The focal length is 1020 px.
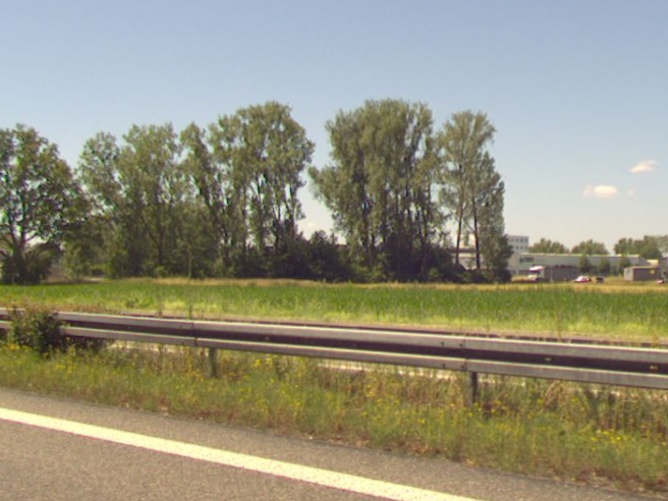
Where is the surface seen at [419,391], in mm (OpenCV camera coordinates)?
(844, 1328, 9874)

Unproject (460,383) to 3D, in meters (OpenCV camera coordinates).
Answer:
(1.31, 1.32, 10.34)

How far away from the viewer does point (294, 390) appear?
11217mm

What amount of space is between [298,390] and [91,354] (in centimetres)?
455

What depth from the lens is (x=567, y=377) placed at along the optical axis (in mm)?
8329

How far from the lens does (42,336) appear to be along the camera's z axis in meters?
14.2

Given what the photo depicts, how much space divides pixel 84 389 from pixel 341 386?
2940 mm

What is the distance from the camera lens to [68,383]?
1190cm

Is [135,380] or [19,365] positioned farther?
[19,365]

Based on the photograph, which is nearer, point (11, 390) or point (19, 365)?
point (11, 390)

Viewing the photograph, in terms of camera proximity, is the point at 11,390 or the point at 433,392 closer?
the point at 433,392

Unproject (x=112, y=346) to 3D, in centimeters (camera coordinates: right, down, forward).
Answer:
(-290, 123, 1371)

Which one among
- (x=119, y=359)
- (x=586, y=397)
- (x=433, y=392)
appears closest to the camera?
(x=586, y=397)

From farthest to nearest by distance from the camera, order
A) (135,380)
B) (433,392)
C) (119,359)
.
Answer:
(119,359) → (135,380) → (433,392)

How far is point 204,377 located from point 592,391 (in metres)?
5.09

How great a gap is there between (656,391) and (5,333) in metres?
10.9

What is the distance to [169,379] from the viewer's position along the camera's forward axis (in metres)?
12.7

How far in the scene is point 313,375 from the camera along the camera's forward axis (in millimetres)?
11089

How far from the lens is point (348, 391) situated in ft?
35.3

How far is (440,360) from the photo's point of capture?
9.24 metres

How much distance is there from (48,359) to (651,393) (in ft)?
29.5

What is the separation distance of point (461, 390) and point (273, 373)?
2.69 m

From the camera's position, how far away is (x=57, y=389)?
1158 centimetres
